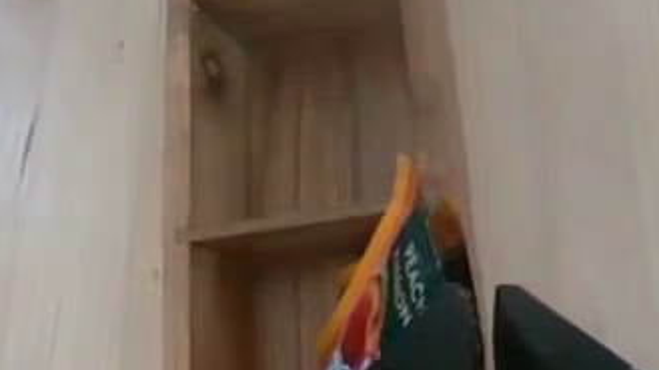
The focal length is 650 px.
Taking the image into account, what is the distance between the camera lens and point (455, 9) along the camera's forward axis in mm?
230

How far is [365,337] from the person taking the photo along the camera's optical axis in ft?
0.481

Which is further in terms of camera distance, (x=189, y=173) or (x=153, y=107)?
(x=153, y=107)

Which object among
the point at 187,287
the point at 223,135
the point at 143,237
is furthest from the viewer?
the point at 143,237

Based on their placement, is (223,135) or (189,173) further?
(223,135)

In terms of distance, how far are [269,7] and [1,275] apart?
144mm

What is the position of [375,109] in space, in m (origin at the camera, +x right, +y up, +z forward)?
(0.016, 0.025, 0.219)

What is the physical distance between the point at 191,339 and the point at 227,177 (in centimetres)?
5.4

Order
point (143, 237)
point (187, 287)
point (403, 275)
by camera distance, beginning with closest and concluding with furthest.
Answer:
1. point (403, 275)
2. point (187, 287)
3. point (143, 237)

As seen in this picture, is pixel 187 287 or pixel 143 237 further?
pixel 143 237

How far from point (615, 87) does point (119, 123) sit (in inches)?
7.17

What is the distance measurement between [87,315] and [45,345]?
0.061 ft

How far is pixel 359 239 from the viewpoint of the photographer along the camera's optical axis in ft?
0.613

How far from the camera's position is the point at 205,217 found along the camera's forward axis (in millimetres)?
189

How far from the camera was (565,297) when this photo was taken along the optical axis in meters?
0.187

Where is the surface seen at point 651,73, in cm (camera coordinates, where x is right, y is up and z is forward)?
(10.4, 3.7, 20.0)

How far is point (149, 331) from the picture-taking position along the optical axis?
228 mm

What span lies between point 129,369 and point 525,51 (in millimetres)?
173

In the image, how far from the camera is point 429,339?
81 mm

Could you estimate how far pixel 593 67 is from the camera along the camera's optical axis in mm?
207

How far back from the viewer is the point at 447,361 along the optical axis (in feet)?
0.246

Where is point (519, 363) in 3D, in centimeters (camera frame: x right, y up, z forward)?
(2.6, -2.4, 8.4)
